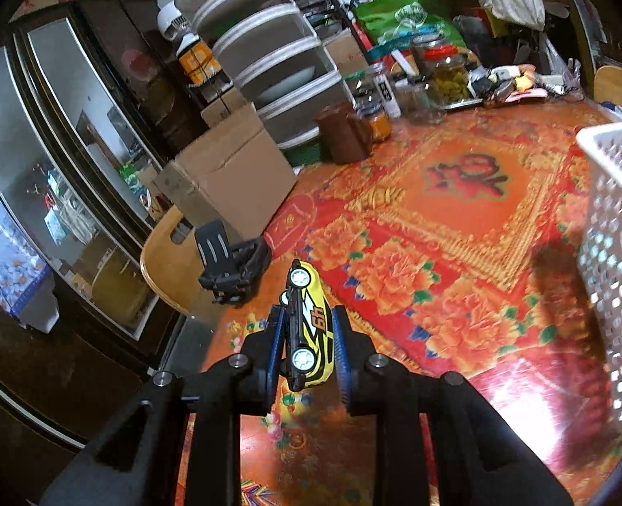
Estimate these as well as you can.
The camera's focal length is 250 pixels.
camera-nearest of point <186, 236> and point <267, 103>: point <267, 103>
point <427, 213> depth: 28.5 cm
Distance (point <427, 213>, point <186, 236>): 56.0 cm
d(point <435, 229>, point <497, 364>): 16.8 cm
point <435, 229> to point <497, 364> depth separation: 12.4 cm
